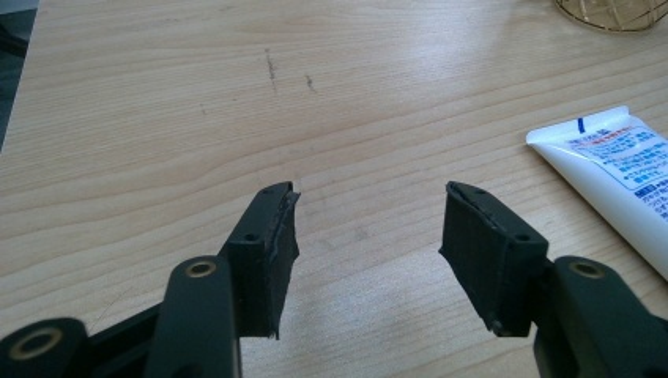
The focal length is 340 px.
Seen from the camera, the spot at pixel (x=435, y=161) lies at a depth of 17 cm.
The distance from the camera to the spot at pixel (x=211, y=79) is 21 cm.
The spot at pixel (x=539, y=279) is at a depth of 7 cm.
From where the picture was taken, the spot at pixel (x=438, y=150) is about 18 cm away.
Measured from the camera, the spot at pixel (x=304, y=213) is 16 cm away.
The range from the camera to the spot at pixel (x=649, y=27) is 23 cm.
